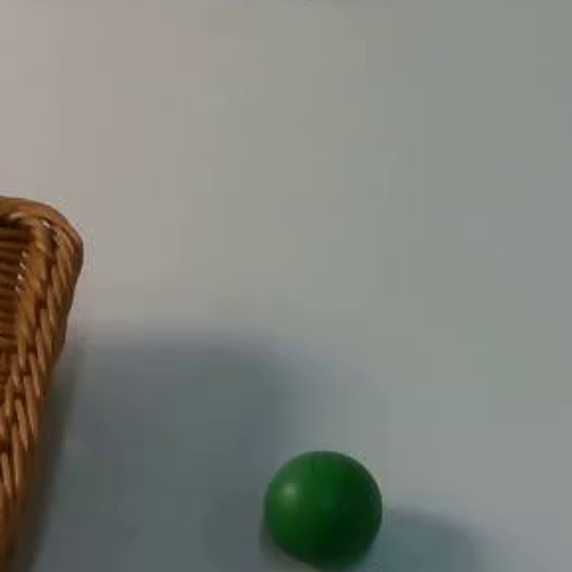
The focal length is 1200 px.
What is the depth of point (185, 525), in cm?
47.1
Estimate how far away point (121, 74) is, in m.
0.670
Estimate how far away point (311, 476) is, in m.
0.436
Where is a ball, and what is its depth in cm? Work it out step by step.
Pixel: (323, 507)
Endpoints: (270, 481), (376, 535)
Size in the image = √((376 - 270)² + (535 - 481)²) = 119 px
Actual size ≈ 4.3 cm
Depth = focal length · actual size / size in the image = 1200 · 4.3 / 119 = 43.4 cm
